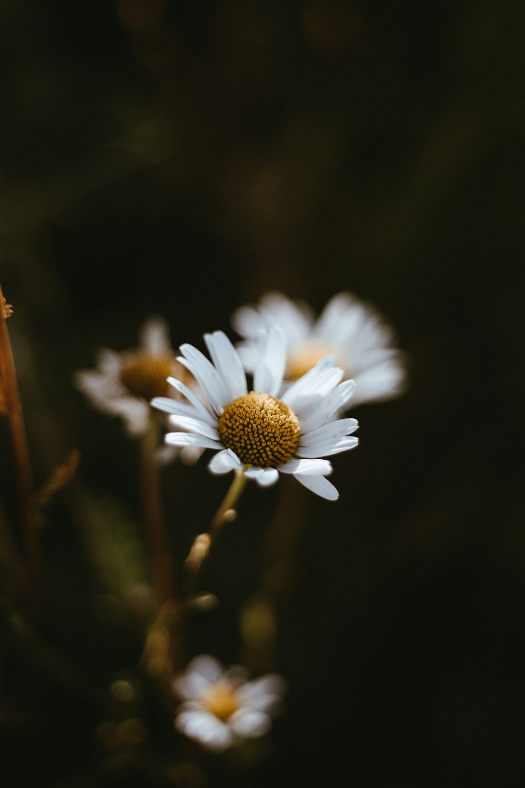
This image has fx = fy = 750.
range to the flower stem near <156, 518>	0.165 metres
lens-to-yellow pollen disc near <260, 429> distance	0.132 metres
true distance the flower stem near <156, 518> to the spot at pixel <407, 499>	0.098 metres
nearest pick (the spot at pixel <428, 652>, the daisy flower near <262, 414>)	The daisy flower near <262, 414>
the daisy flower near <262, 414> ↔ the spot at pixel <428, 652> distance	0.118 metres
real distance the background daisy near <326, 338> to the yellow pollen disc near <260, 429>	0.066 metres
